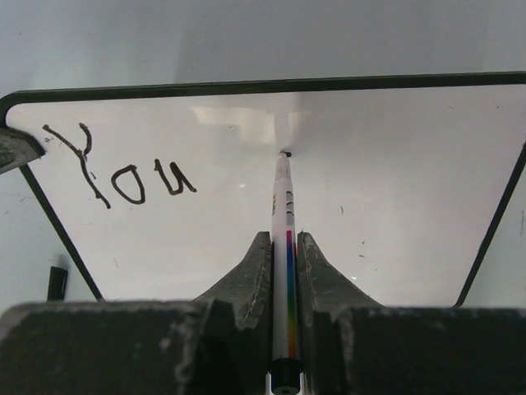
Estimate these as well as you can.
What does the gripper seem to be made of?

Black plastic or rubber

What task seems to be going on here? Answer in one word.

Writing

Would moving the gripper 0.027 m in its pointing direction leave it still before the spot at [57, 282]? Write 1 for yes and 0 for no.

1

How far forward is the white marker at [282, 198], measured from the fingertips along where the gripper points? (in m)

0.022

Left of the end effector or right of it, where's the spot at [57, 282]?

left

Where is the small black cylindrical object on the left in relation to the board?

It is on the grey surface next to the left edge of the board.

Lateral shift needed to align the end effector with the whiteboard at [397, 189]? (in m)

right by 0.067

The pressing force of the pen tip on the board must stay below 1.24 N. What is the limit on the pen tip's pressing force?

The pressing force must stay below 1.24 N.

